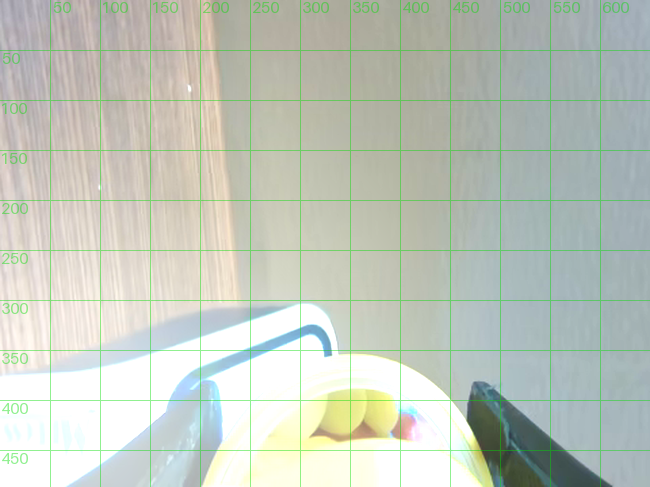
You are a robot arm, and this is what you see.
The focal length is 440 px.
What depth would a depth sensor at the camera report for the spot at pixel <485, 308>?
26.1 centimetres.
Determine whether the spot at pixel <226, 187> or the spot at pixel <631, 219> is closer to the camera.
The spot at pixel <631, 219>.
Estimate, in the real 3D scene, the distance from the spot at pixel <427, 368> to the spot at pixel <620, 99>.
19.0 centimetres.
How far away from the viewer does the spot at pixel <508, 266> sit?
25.4 centimetres.
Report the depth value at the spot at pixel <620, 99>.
22.6 centimetres.
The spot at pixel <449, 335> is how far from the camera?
27.0 centimetres.
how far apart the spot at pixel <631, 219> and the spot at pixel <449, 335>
12.0 centimetres.
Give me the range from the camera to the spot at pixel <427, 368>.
27.7 centimetres.
